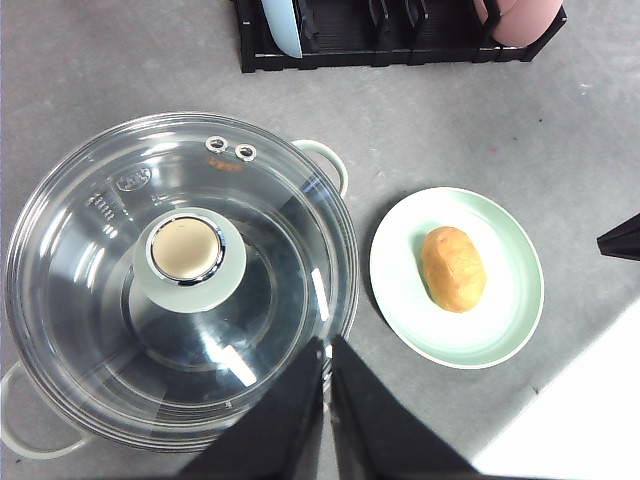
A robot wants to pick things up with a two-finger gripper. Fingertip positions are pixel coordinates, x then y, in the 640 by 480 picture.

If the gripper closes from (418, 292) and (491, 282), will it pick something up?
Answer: Yes

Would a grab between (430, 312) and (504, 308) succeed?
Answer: No

